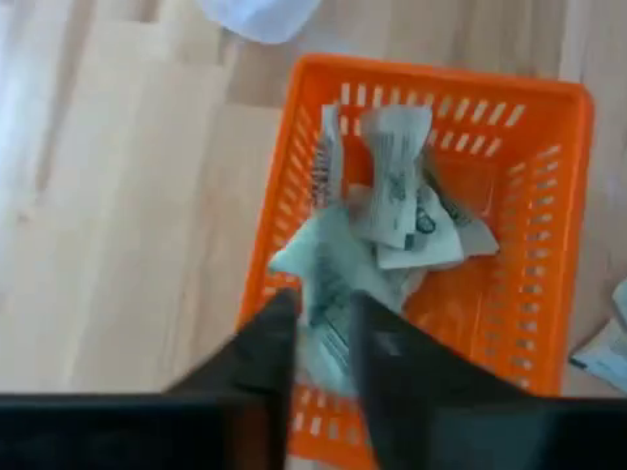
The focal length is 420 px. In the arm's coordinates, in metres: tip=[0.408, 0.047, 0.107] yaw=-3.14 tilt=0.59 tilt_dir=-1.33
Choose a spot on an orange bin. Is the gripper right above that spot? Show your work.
Orange bin: pixel (511, 131)
Going straight down, the gripper lands at: (344, 324)
Gap right in the image ≈ 0.073 m
Gap up in the image ≈ 0.078 m
Image right, in the arm's axes = (cos(yaw), sin(yaw)) = (cos(-3.14), sin(-3.14)) = (-1.000, -0.002)
Image up, in the arm's axes = (-sin(yaw), cos(yaw)) = (0.002, -1.000)
Move = gap right × image right + gap up × image up = 0.073 × (-1.000, -0.002) + 0.078 × (0.002, -1.000) = (-0.073, -0.078) m
Target = tip + move = (0.408, 0.047) + (-0.073, -0.078) = (0.335, -0.031) m
Length of the move = √((-0.073)² + (-0.078)²) = 0.107 m
Lined up (within 0.02 m)? 0.107 ≥ 0.02, so no
